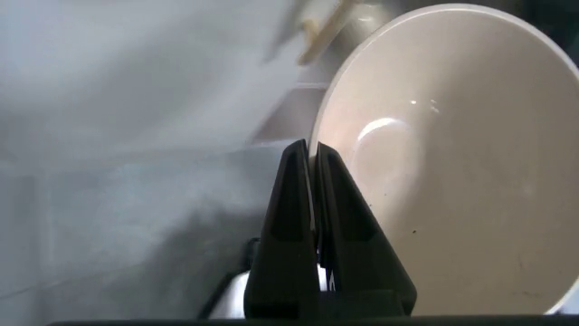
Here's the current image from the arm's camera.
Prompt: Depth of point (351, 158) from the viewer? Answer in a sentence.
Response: It's 169 millimeters away.

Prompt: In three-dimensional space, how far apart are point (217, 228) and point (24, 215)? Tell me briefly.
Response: Just about 382 millimeters.

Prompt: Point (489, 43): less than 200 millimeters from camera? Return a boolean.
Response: true

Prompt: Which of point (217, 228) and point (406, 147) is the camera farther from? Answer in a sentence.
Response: Point (217, 228) is further away.

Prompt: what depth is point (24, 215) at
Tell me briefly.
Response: Approximately 563 millimeters.

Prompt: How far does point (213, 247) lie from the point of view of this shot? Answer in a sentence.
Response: It's about 740 millimeters away.

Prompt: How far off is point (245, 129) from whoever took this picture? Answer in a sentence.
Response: It's roughly 564 millimeters from the lens.

